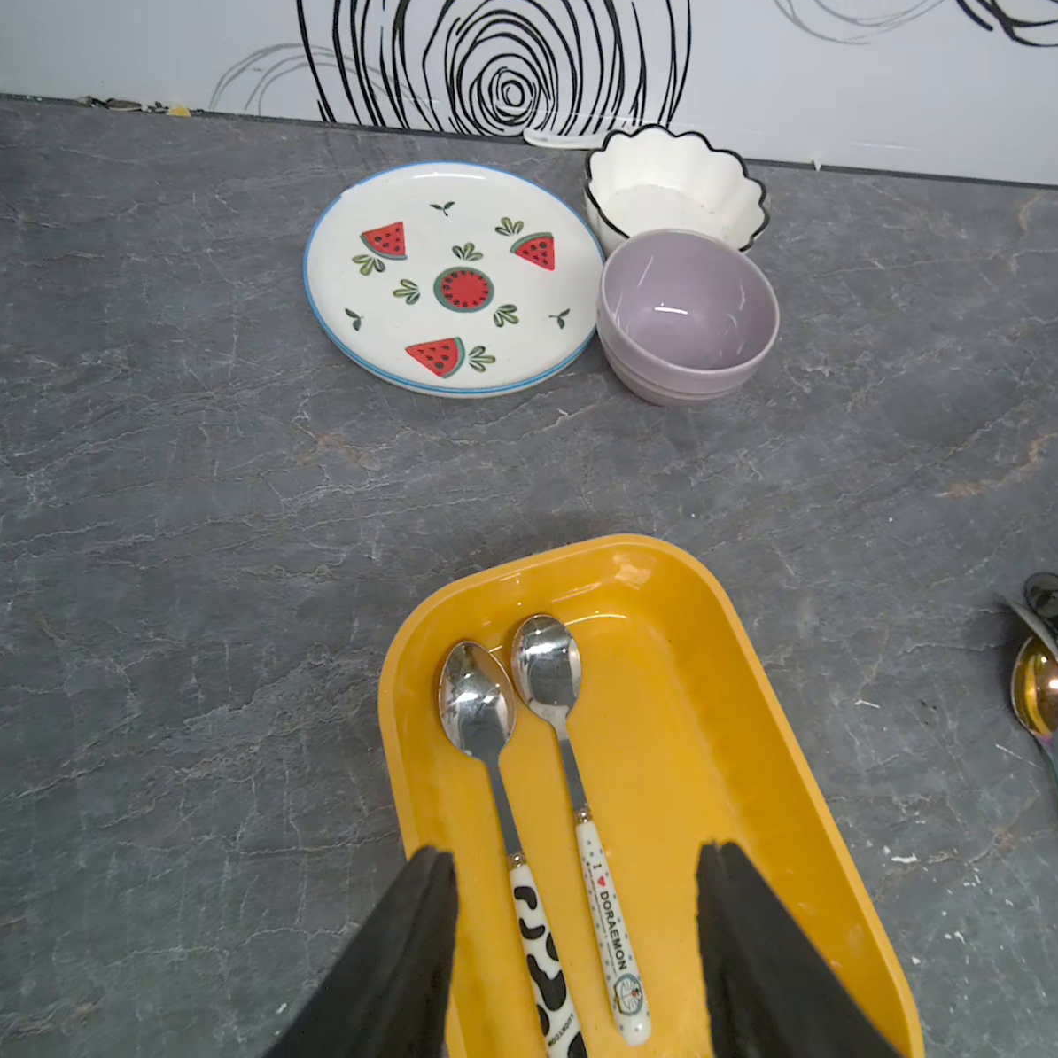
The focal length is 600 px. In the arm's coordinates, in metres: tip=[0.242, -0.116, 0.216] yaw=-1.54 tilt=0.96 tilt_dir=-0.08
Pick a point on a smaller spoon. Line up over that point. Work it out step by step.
Smaller spoon: at (1038, 679)
Going straight down, the gripper lands at: (504, 866)
Error right in the picture ≈ 0.303 m
Error up in the picture ≈ 0.090 m
Picture right, in the arm's axes = (cos(yaw), sin(yaw)) = (cos(-1.54), sin(-1.54)) = (0.031, -1.000)
Picture up, in the arm's axes = (-sin(yaw), cos(yaw)) = (1.000, 0.031)
Move = error right · picture right + error up · picture up = 0.303 · (0.031, -1.000) + 0.090 · (1.000, 0.031) = (0.099, -0.300) m
Target = tip + move = (0.242, -0.116) + (0.099, -0.300) = (0.341, -0.416) m
Length of the move = √(0.099² + (-0.300)²) = 0.316 m
Lined up to begin with (within 0.02 m)? 0.316 ≥ 0.02, so no
